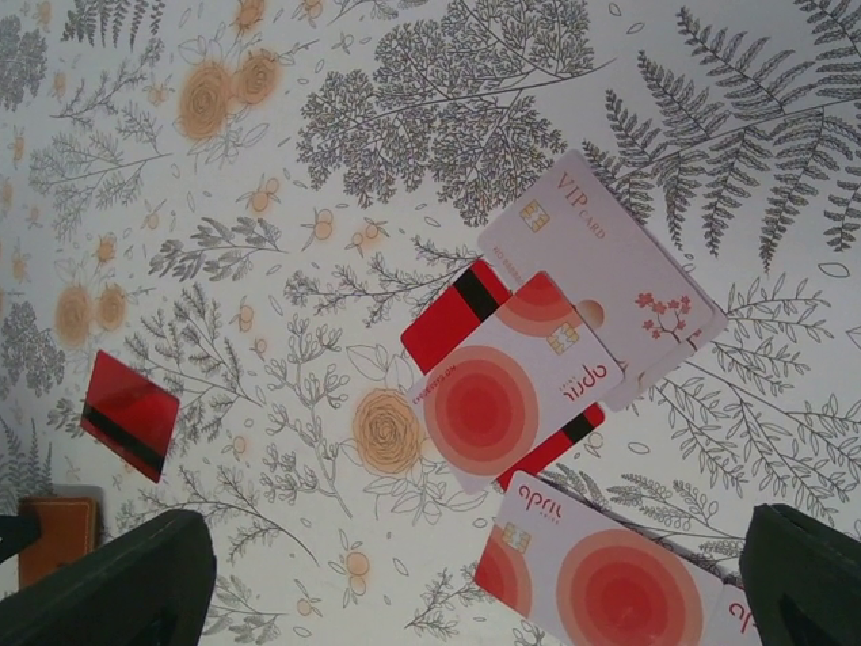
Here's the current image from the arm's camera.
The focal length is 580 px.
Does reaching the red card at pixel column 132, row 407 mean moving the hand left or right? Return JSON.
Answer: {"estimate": "left"}
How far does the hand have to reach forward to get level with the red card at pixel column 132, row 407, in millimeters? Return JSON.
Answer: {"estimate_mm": 220}
